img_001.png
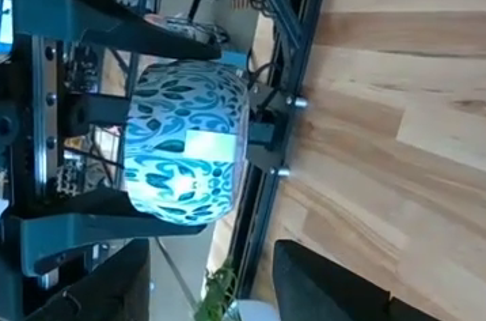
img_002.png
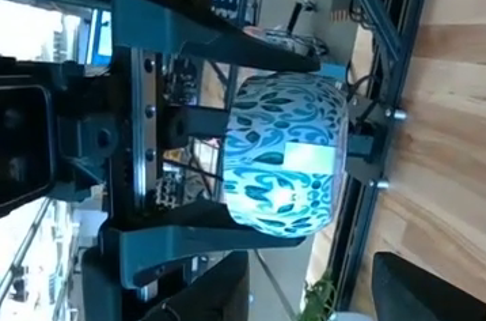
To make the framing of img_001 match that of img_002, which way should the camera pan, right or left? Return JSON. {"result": "left"}
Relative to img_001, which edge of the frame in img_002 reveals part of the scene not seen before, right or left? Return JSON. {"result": "left"}
